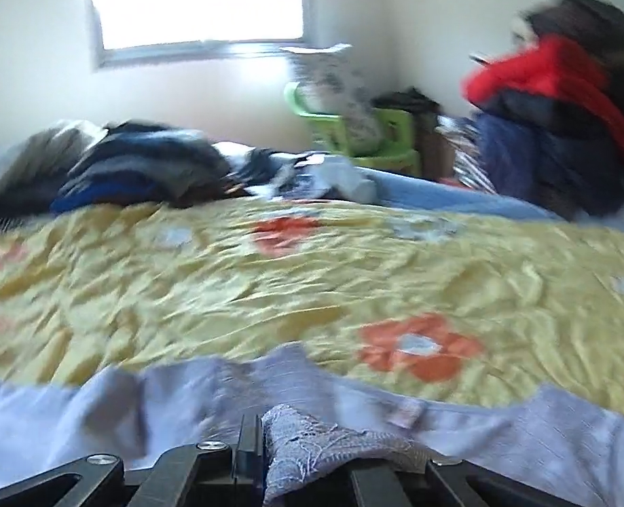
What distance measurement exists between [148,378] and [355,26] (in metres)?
2.741

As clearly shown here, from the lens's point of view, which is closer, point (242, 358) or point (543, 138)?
point (242, 358)

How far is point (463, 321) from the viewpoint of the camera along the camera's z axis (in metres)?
0.415

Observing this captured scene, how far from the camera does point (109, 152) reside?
0.847 m

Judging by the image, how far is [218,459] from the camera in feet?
0.305

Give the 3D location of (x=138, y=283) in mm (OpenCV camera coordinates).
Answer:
(-182, 30, 512)

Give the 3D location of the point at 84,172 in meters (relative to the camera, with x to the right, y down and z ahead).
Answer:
(-0.414, -0.157, 0.862)

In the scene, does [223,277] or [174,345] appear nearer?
[174,345]

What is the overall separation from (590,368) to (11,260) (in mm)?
671

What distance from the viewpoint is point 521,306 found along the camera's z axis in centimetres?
44.1

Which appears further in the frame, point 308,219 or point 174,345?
point 308,219

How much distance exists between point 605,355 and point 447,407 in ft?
0.509

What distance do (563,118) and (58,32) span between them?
6.409 feet

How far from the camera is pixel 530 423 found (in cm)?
27.6

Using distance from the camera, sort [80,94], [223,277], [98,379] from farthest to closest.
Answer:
1. [80,94]
2. [223,277]
3. [98,379]

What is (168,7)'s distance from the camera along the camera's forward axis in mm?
2107

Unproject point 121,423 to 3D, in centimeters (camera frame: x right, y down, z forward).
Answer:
(-11.6, 10.3, 28.1)

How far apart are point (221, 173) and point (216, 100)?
61.67 inches

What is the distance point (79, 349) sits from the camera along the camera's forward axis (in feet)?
1.272

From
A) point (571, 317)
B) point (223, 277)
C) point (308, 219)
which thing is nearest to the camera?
point (571, 317)

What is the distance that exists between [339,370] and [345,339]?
49 mm

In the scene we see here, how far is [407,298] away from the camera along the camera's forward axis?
0.468 meters

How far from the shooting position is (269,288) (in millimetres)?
502
